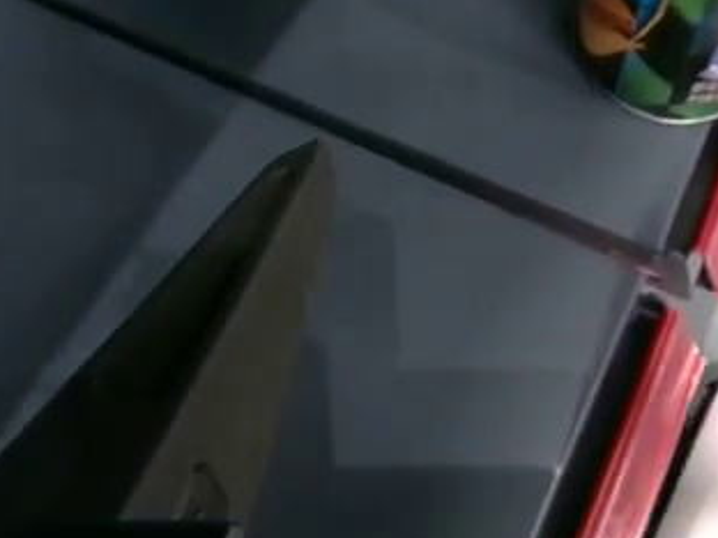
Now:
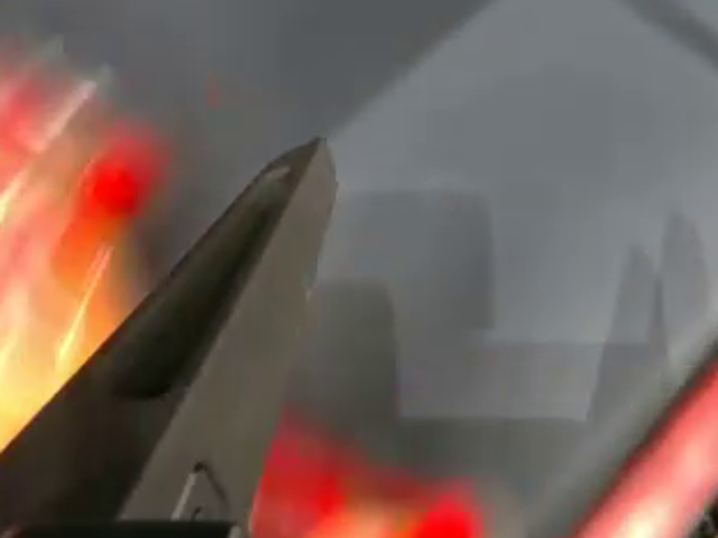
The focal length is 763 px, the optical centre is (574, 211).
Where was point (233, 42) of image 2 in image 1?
out of view
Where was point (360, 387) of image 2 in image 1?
out of view
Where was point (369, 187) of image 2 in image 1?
out of view
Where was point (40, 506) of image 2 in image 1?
on the gripper
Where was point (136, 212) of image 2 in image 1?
out of view
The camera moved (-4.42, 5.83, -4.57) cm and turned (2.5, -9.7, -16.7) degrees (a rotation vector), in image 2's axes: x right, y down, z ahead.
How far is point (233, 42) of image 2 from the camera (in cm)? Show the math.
Same point in image 1: out of view, so can't triangulate
Estimated depth ≈ 26.2 cm
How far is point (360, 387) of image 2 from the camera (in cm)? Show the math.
Same point in image 1: out of view, so can't triangulate
Estimated depth ≈ 21.7 cm
